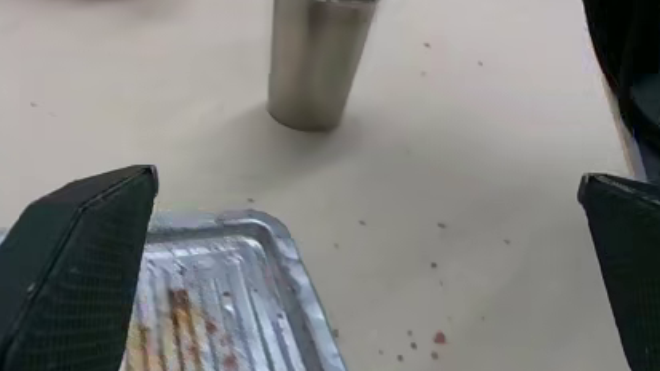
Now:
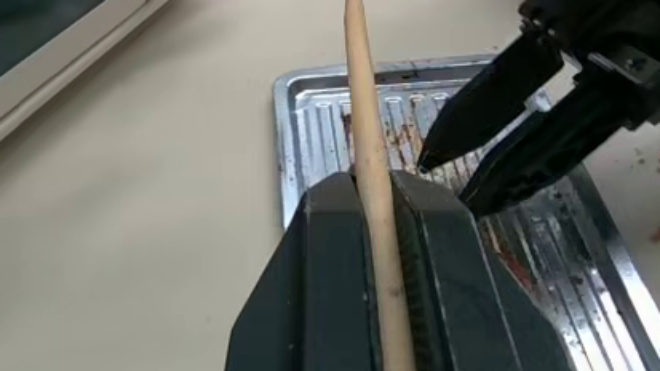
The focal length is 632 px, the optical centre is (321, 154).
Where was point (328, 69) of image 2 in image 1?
hidden
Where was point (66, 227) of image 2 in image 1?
out of view
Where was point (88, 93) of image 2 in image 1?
out of view
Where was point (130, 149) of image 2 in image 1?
out of view
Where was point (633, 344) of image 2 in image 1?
out of view
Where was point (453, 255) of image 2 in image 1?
on the gripper
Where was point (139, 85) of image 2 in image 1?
out of view
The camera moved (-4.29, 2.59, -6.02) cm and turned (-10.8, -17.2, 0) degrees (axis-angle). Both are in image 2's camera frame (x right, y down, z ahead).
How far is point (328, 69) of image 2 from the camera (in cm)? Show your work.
Match in image 1: hidden, so can't triangulate
Estimated depth ≈ 33.2 cm
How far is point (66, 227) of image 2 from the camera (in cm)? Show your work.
Match in image 1: out of view, so can't triangulate
Estimated depth ≈ 28.0 cm
